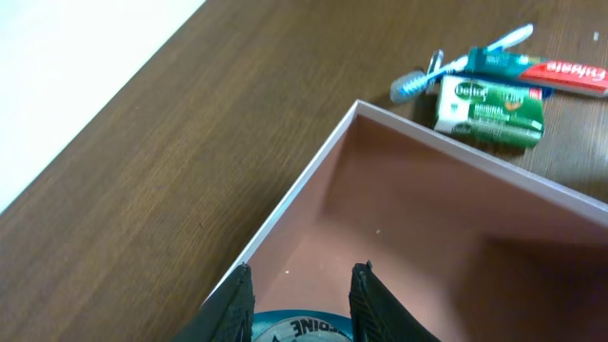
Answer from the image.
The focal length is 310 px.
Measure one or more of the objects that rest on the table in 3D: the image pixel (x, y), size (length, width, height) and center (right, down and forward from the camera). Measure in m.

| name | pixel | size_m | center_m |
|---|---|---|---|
| green soap box | [486, 111] | [0.087, 0.055, 0.032] | [0.168, -0.052, 0.287] |

